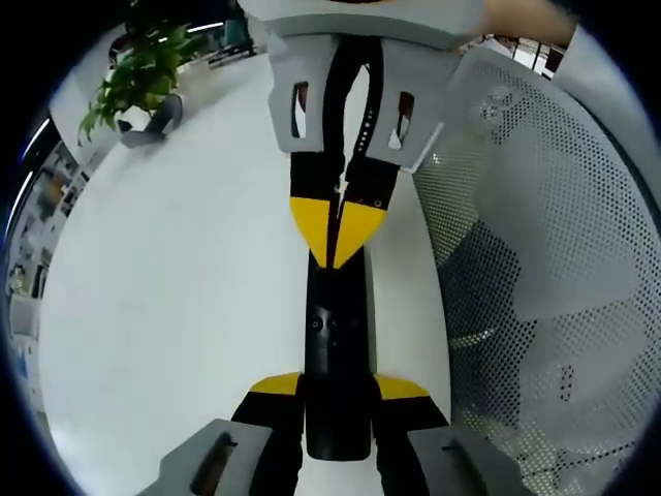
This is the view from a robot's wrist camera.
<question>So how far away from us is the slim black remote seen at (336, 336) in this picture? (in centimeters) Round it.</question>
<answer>12 cm</answer>
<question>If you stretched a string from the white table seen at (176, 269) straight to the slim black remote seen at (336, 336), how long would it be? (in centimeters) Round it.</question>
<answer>16 cm</answer>
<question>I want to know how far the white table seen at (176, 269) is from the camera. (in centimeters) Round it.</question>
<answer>16 cm</answer>
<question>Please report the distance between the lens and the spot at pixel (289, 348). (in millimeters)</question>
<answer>133 mm</answer>
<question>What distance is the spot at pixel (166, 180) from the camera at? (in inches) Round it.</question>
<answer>9 in</answer>
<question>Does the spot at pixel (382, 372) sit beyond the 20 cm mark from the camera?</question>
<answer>no</answer>
